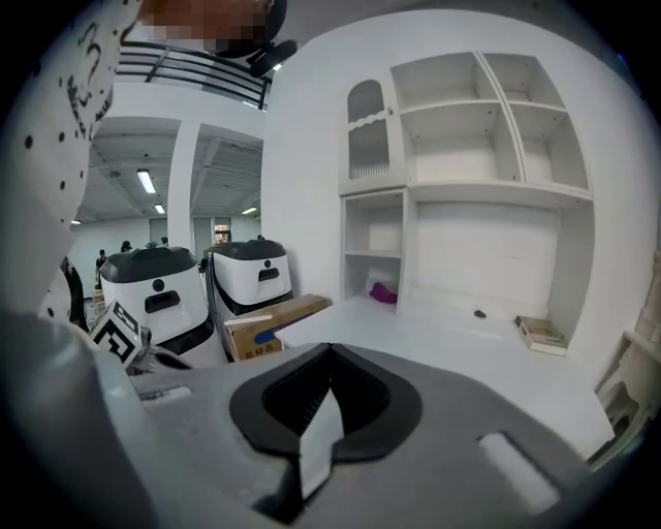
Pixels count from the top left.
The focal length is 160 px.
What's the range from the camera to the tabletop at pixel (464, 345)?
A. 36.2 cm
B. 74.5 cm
A.
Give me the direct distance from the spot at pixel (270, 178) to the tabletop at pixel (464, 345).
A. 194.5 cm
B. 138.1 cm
A.
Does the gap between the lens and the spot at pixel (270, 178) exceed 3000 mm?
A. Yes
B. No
B.
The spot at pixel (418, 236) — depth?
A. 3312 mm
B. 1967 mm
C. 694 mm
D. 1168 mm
C.
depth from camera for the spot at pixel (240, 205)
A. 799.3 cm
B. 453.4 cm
B.
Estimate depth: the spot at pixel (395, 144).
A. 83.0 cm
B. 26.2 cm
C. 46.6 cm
C.
